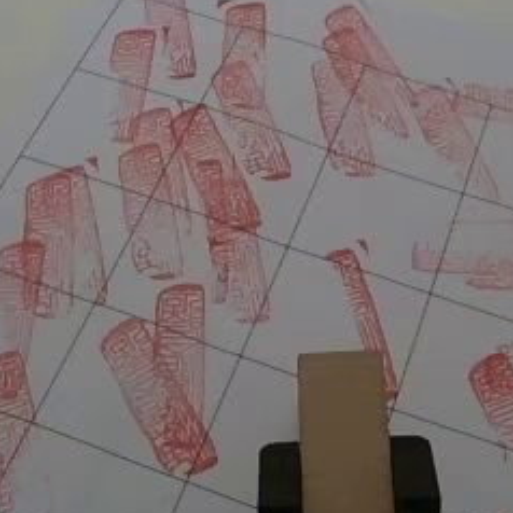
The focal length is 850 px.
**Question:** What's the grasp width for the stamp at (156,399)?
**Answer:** The estimated width of the stamp at (156,399) is 0.5 inches.

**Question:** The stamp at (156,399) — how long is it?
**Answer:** Tip to tip, the stamp at (156,399) measures about 1.7 inches.

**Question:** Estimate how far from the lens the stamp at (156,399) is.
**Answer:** By my estimate, the stamp at (156,399) is 8.1 inches from the camera.

